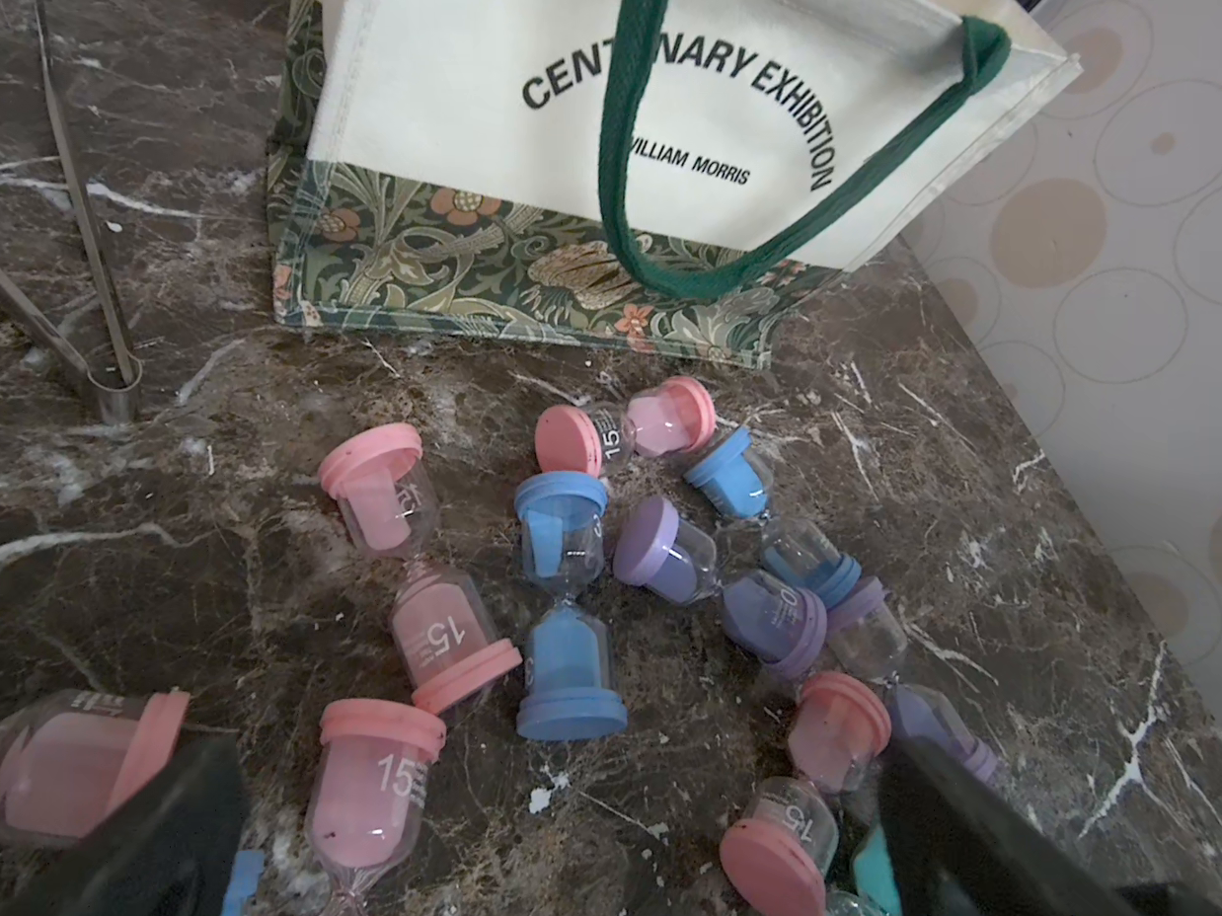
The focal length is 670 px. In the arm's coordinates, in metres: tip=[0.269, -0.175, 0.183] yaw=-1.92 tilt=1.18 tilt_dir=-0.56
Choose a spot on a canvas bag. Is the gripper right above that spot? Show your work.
Canvas bag: pixel (630, 37)
Going straight down, the gripper lands at: (319, 870)
Offset right in the picture ≈ 0.018 m
Offset up in the picture ≈ 0.196 m
Picture right, in the arm's axes = (cos(yaw), sin(yaw)) = (cos(-1.92), sin(-1.92)) = (-0.342, -0.940)
Picture up, in the arm's axes = (-sin(yaw), cos(yaw)) = (0.940, -0.342)
Move = offset right * picture right + offset up * picture up = 0.018 * (-0.342, -0.940) + 0.196 * (0.940, -0.342) = (0.178, -0.084) m
Goal = tip + move = (0.269, -0.175) + (0.178, -0.084) = (0.447, -0.259) m
Length of the move = sqrt(0.178^2 + (-0.084)^2) = 0.197 m
Lined up (within 0.02 m)? 0.197 >= 0.02, so no
